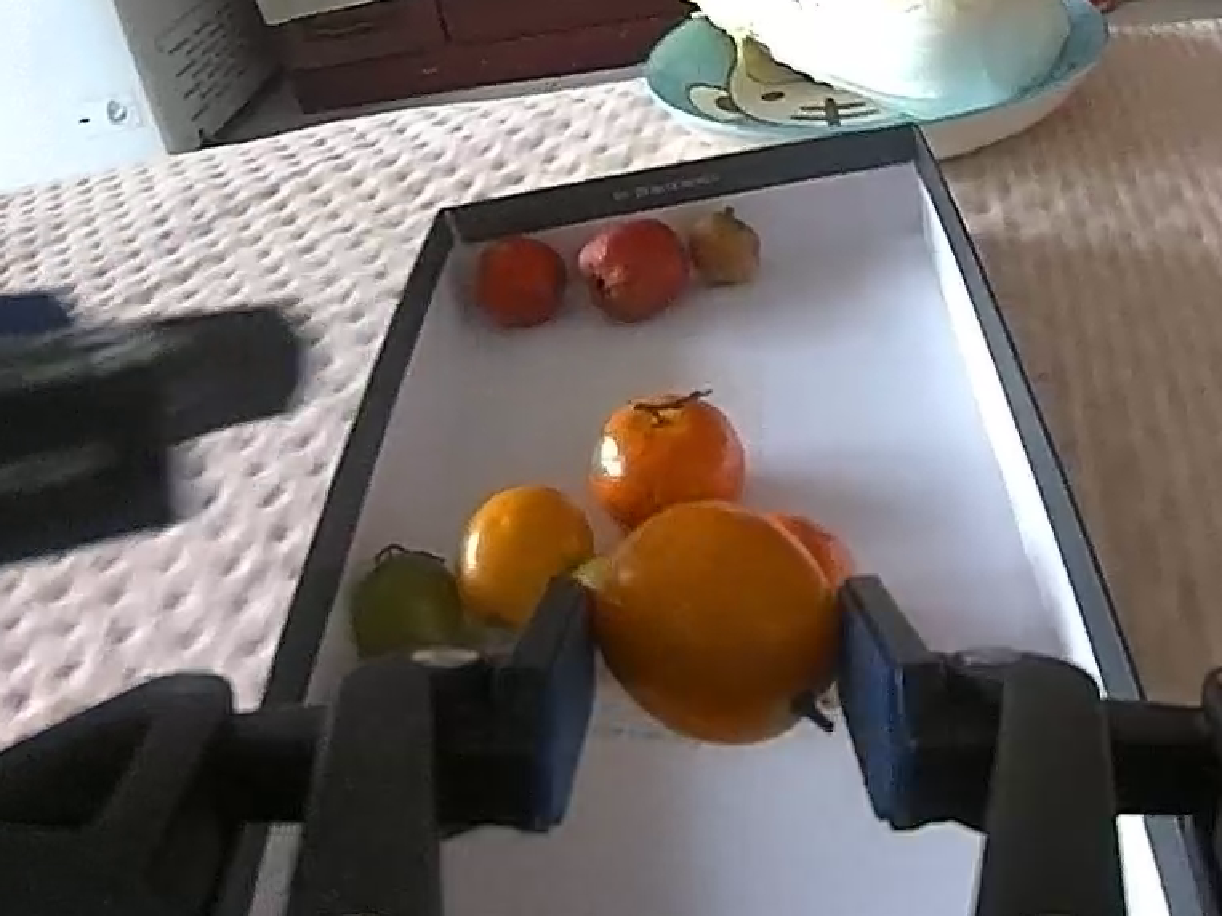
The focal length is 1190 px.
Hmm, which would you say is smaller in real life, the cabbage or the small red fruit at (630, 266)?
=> the small red fruit
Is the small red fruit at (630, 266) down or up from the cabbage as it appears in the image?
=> down
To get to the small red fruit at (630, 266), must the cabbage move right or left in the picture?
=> left
